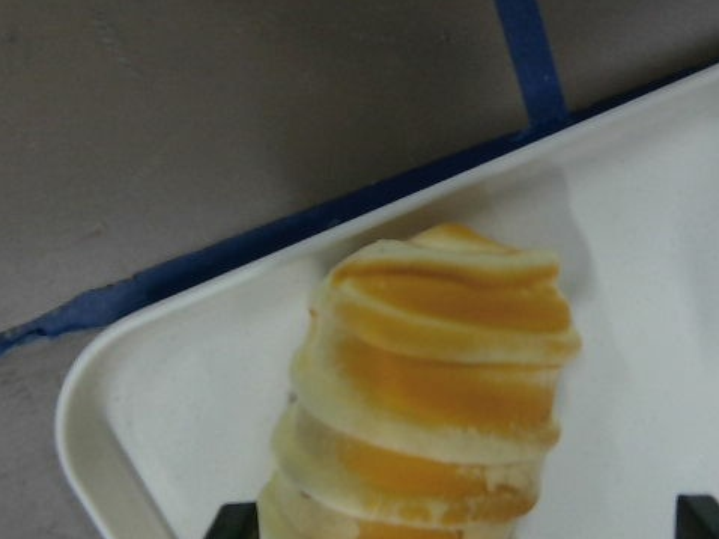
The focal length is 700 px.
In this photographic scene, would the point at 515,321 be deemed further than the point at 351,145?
No

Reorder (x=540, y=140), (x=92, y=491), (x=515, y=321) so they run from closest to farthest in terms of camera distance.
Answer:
(x=515, y=321), (x=540, y=140), (x=92, y=491)

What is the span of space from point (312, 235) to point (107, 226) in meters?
0.05

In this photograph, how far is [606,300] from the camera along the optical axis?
7.36 inches

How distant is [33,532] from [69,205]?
9.3cm

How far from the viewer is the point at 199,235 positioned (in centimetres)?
18.0

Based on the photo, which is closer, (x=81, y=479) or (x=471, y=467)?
(x=471, y=467)

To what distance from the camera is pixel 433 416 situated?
0.482ft

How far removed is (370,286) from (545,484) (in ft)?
0.30

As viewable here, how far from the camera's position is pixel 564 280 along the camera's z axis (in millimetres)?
185

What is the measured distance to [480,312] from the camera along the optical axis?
148mm

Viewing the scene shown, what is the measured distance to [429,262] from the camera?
0.489 feet

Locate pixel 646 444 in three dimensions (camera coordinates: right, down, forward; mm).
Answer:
(83, 51, 199)

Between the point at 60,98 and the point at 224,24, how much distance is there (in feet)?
0.14

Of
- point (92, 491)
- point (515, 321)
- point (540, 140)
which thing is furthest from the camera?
point (92, 491)

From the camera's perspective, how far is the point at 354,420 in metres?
0.15

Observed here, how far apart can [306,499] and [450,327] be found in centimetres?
5.2

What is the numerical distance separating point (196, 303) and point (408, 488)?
0.07 meters

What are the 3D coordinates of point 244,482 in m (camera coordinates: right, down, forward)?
(-0.032, 0.059, 0.197)

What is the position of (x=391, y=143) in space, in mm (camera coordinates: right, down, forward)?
(8, -32, 175)

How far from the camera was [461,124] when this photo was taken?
0.573 feet

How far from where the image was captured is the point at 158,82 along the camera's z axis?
0.17 meters
